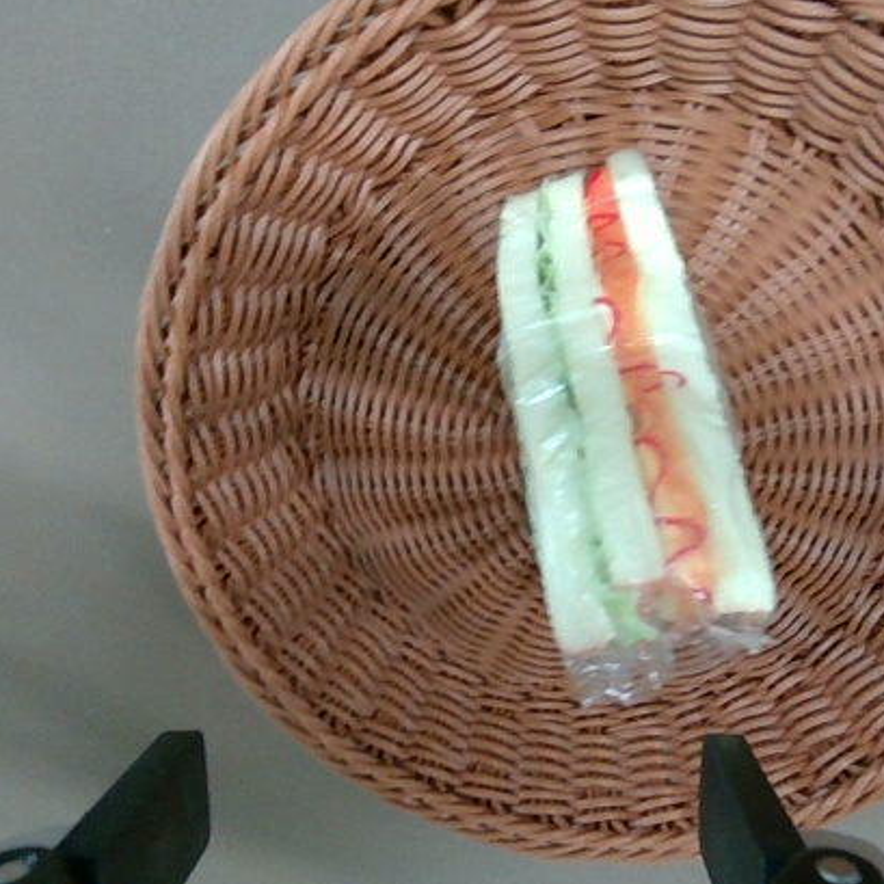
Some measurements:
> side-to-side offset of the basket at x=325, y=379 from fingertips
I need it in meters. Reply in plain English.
For the fingers to line up with the basket at x=325, y=379, the hand should shift 0.06 meters to the left.
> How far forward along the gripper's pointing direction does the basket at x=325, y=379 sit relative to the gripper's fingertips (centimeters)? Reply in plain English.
The forward distance from the fingertips along the gripper's axis to the basket at x=325, y=379 is 14 centimeters.
